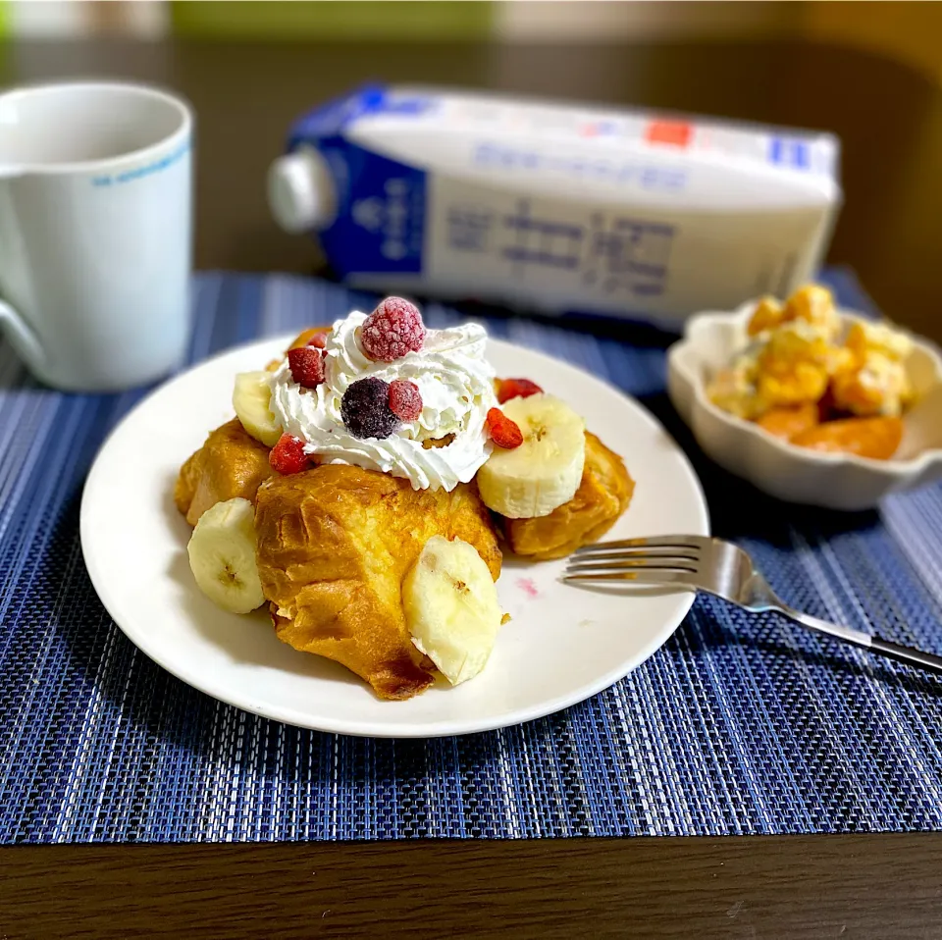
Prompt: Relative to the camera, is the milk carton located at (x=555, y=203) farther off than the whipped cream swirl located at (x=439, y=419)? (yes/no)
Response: Yes.

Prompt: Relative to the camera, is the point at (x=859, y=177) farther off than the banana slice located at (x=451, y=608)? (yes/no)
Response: Yes.

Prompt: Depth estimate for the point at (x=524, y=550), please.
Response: The point at (x=524, y=550) sits about 45.1 centimeters away.

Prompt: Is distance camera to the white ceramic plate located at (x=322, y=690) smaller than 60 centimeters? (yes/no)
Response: Yes.

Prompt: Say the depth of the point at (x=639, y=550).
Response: Around 45.1 centimeters.

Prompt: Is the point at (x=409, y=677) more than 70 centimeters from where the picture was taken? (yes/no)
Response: No.

